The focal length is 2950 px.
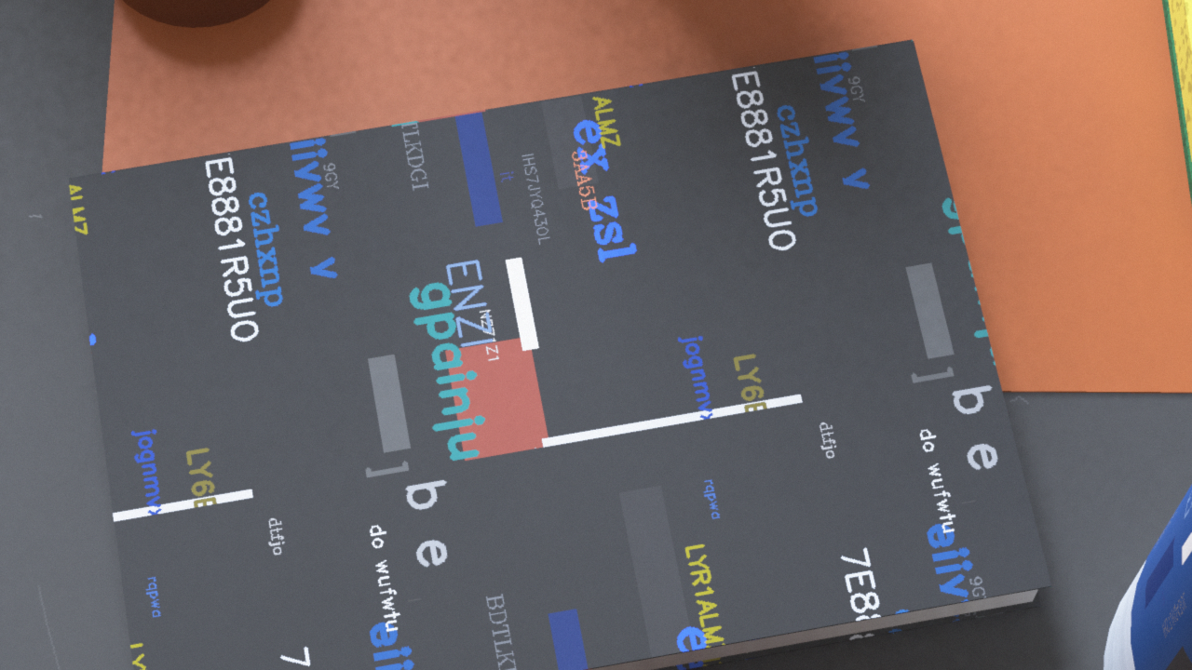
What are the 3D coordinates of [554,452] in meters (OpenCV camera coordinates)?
(-0.011, 0.030, 0.756)

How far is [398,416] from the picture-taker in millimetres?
760

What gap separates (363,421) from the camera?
2.491 feet

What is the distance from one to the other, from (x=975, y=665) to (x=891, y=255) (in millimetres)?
110

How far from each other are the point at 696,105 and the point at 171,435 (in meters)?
0.166

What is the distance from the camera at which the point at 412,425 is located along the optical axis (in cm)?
75.9

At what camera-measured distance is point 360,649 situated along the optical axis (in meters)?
0.737

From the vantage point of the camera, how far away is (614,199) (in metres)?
0.783

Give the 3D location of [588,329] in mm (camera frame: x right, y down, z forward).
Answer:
(-2, -1, 769)

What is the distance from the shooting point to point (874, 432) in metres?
0.759

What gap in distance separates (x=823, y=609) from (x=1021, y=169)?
14.5cm

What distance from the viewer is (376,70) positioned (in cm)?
81.7

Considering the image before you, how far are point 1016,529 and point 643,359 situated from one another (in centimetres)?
10.5

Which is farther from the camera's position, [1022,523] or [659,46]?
[659,46]

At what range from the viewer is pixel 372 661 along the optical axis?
0.736m

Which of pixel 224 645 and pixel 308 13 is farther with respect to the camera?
pixel 308 13

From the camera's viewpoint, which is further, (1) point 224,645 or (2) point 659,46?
(2) point 659,46
